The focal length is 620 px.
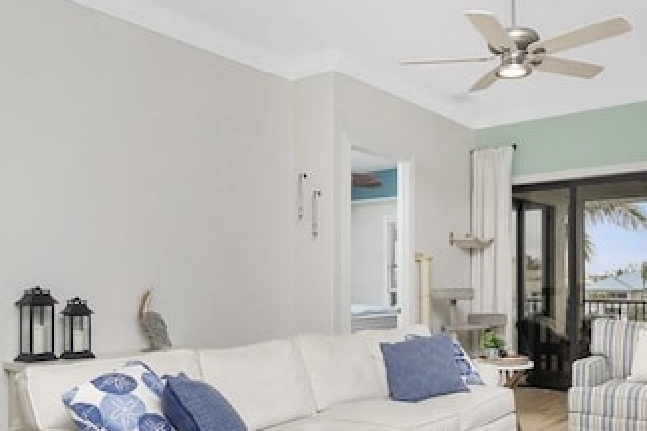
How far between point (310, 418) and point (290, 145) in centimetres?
271

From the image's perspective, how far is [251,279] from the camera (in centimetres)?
492

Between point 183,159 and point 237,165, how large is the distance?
0.48 metres

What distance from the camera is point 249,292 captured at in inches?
193

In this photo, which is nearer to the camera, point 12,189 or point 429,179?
point 12,189

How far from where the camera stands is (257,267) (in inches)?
196

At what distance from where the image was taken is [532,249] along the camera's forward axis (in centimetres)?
654

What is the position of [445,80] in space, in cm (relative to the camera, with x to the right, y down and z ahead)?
(112, -119, 572)

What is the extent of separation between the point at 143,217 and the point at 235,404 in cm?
177

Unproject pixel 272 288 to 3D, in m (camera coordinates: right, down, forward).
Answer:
(-0.40, 0.61, 5.08)

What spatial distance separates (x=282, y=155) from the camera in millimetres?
5278

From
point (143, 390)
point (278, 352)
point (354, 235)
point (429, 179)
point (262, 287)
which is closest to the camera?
point (143, 390)

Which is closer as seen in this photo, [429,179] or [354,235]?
[429,179]

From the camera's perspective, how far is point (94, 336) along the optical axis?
3.95 meters

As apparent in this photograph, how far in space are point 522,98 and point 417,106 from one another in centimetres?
108

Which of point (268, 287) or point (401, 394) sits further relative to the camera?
point (268, 287)

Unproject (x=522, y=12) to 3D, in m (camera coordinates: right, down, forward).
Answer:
(1.36, -1.35, 4.29)

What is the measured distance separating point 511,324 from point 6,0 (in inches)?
200

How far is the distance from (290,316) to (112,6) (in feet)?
8.39

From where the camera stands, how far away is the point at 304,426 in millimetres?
2993

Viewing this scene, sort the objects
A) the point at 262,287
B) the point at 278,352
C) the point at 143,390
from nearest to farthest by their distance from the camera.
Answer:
the point at 143,390
the point at 278,352
the point at 262,287

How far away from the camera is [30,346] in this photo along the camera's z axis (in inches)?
145

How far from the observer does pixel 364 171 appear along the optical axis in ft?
29.8
